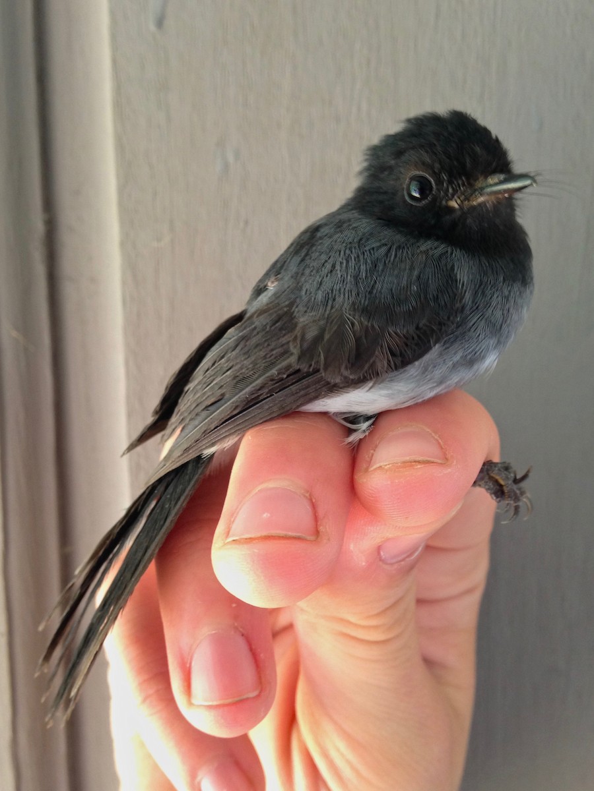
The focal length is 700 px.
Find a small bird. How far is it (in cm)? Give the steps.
Pixel: (334, 343)
Edges: (39, 665), (510, 162)
Span in pixels = √((510 - 39)² + (665 - 162)²) = 689 px
Actual span ≈ 12.8 cm
Depth = focal length × actual span / span in pixels = 700 × 12.8 / 689 = 13.0 cm
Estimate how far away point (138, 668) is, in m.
0.15
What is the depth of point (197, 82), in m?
0.17
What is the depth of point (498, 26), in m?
0.16
